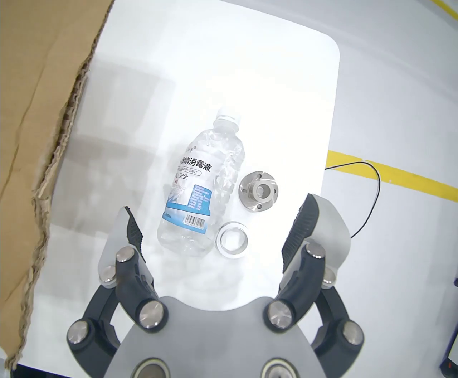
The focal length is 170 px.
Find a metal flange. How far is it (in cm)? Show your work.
Location: (258, 191)
Endpoints: (256, 171), (260, 211)
Apparent size = √((260 - 256)² + (211 - 171)²) = 40 px
True size ≈ 5.8 cm
Distance = focal length × true size / apparent size = 170 × 5.8 / 40 = 24.6 cm
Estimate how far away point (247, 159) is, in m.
0.249
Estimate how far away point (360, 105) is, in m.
0.930
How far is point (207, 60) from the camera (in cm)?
24.5
